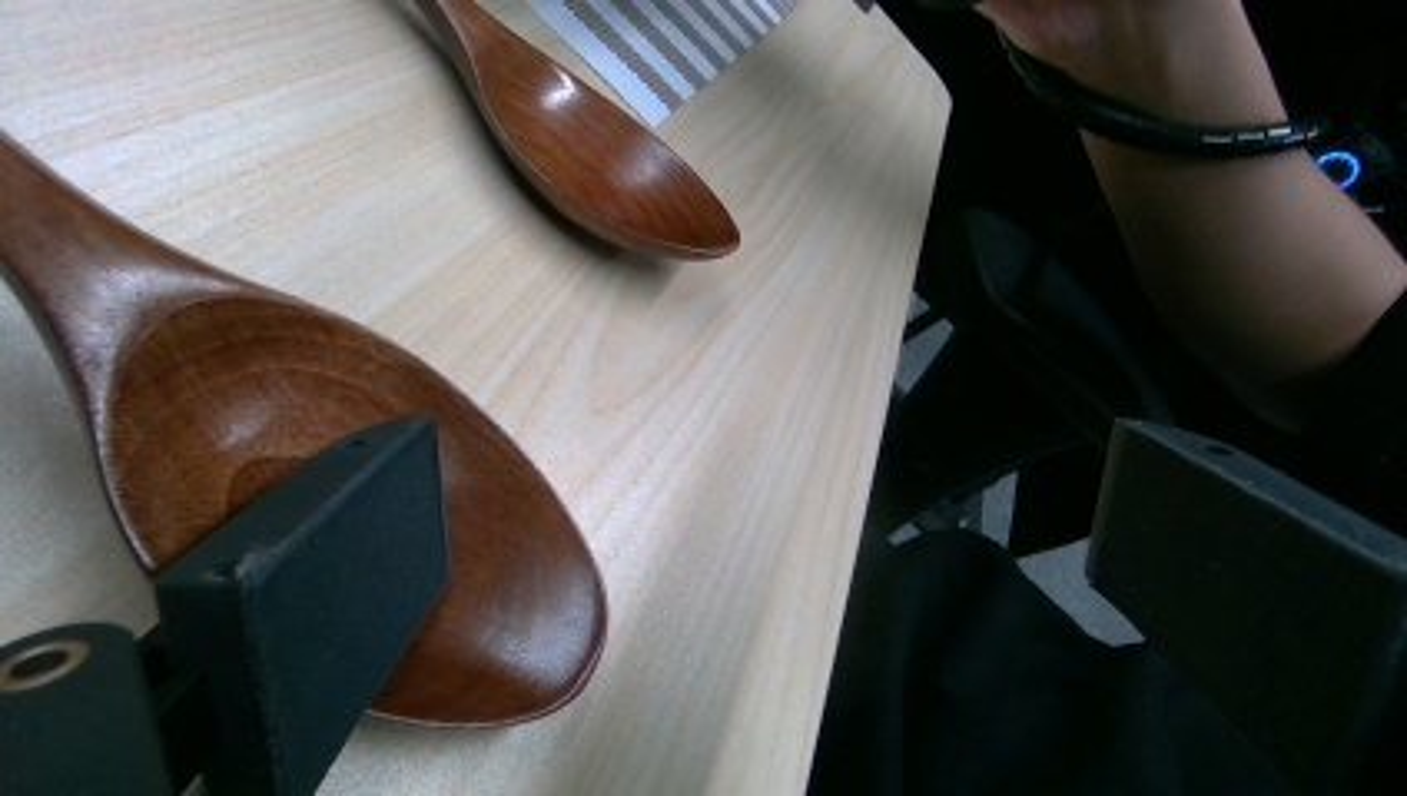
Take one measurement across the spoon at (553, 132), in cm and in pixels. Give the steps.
Actual size ≈ 6.8 cm
Opposite edges: (453, 57), (718, 256)
Apparent size = √((718 − 453)² + (256 − 57)²) = 331 px
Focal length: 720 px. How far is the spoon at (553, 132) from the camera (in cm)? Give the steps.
Distance = focal length × actual size ÷ apparent size = 720 × 6.8 ÷ 331 = 14.8 cm
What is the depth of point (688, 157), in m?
0.20
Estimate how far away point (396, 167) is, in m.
0.13
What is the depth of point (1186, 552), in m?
0.08
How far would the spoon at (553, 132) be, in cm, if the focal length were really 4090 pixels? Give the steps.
Distance = focal length × actual size ÷ apparent size = 4090 × 6.8 ÷ 331 = 84.0 cm
